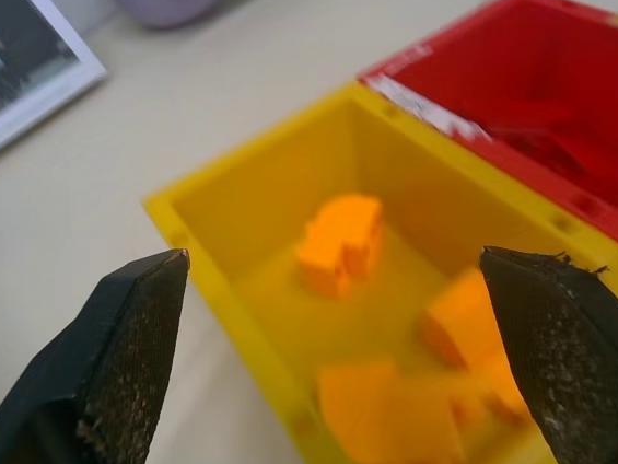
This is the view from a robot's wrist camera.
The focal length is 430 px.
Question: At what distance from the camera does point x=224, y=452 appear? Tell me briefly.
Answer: Approximately 19.3 cm.

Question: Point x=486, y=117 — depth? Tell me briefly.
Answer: Approximately 24.9 cm.

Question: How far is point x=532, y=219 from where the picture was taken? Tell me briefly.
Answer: Somewhere near 14.8 cm.

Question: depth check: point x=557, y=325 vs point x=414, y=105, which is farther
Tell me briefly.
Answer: Point x=414, y=105, it's more distant.

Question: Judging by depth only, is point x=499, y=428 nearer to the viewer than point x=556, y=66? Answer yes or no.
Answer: yes

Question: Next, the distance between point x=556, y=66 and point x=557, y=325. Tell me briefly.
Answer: Roughly 22.1 cm in a straight line.

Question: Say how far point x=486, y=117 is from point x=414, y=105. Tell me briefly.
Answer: About 8.1 cm, straight-line.

